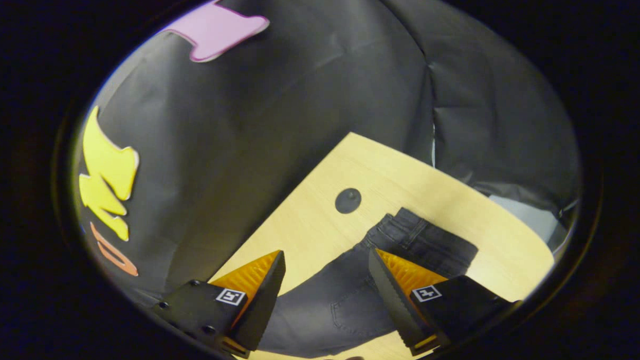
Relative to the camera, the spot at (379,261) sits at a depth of 4.4 inches.
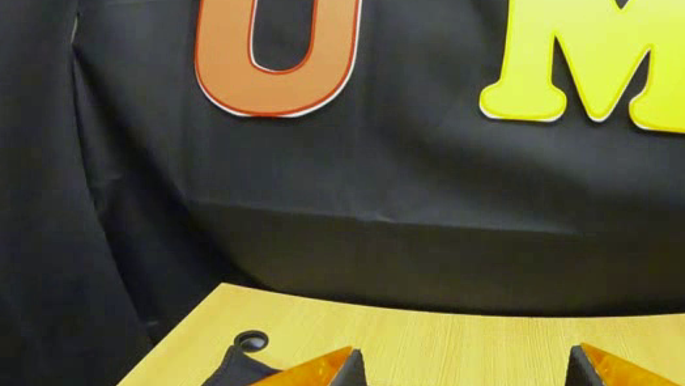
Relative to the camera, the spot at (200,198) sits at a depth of 27.1 inches.
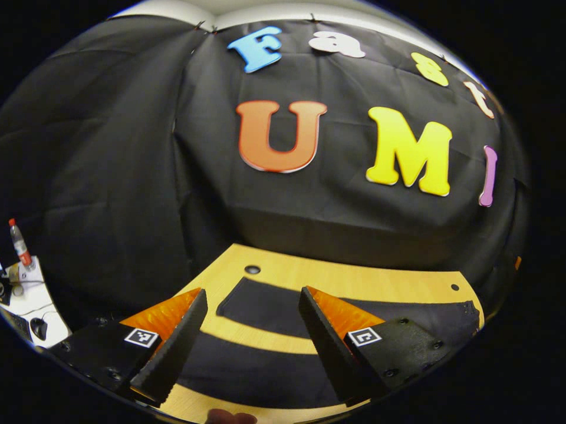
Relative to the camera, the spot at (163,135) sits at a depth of 22.2 inches.
